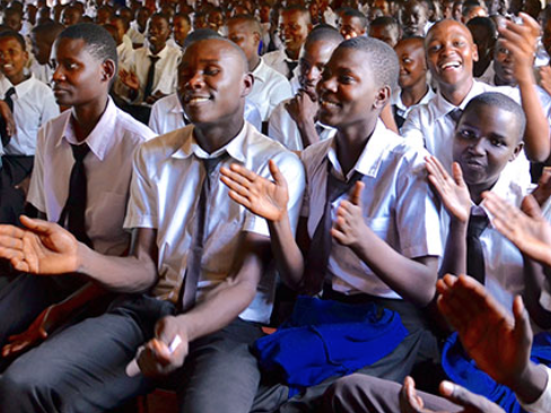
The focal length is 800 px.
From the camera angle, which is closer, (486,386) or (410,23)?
(486,386)

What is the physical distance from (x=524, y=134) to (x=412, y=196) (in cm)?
100

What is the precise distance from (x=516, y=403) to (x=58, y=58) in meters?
1.79

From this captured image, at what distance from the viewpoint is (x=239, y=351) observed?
2.00 meters

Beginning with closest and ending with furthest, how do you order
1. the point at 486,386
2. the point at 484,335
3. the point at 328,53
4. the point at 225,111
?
the point at 484,335
the point at 486,386
the point at 225,111
the point at 328,53

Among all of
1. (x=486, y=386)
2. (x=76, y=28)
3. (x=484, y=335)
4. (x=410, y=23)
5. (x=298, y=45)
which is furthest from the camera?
(x=410, y=23)

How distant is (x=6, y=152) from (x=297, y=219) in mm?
2511

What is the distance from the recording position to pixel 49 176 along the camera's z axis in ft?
8.52

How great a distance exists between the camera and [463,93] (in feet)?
10.5

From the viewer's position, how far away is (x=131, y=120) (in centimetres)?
262

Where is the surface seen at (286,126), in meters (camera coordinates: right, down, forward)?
(0.05, -0.35, 3.51)

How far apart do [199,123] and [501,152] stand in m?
0.88

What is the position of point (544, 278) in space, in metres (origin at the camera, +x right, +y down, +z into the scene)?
(0.67, 0.18, 2.01)

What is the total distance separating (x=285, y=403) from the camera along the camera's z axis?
6.19ft

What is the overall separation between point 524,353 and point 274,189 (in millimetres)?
742

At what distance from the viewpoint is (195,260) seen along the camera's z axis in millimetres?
2175

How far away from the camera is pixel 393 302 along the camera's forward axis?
83.2 inches

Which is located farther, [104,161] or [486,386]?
[104,161]

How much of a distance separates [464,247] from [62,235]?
3.38ft

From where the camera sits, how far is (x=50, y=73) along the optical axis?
599cm

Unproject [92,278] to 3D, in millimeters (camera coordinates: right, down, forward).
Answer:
(-483, 189, 2090)

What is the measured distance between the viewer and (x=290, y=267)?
2.05 metres

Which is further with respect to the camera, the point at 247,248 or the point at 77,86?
the point at 77,86
